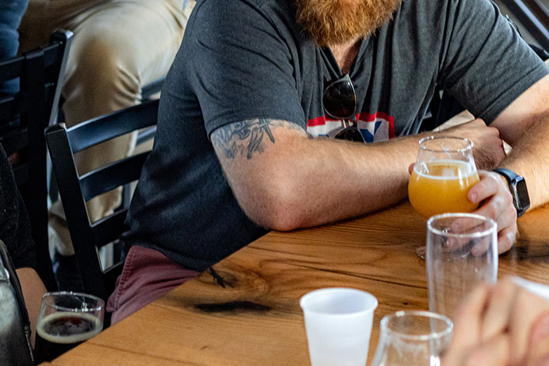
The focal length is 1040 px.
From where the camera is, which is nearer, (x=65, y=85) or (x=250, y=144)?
(x=250, y=144)

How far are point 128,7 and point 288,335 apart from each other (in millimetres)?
2536

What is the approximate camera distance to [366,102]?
2079mm

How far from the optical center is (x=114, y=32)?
11.5 ft

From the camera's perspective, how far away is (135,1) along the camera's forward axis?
12.2 ft

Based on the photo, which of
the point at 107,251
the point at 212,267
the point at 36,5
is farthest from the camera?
the point at 36,5

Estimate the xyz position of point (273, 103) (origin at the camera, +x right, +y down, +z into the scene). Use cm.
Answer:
(0, -14, 182)

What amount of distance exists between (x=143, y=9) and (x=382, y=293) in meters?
2.47

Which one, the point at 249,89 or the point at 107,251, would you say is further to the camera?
the point at 107,251

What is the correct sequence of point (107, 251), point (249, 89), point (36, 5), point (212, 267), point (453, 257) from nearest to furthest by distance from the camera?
point (453, 257) → point (212, 267) → point (249, 89) → point (107, 251) → point (36, 5)

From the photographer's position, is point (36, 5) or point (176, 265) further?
point (36, 5)

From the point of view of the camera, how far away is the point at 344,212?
1.69 meters

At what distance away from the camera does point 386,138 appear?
82.8 inches

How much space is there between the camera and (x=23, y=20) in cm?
384

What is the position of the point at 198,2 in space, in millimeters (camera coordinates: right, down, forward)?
(-147, -346, 1988)

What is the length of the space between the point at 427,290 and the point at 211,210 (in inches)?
25.0

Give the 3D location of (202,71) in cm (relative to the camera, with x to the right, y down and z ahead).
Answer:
(-13, -21, 191)

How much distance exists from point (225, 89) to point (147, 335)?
2.15ft

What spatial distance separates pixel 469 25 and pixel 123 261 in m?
0.84

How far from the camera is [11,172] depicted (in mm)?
1917

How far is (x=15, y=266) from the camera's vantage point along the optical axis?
1.94 metres

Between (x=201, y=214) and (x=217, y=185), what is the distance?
0.21 feet

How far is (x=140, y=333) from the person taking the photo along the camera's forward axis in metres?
1.32
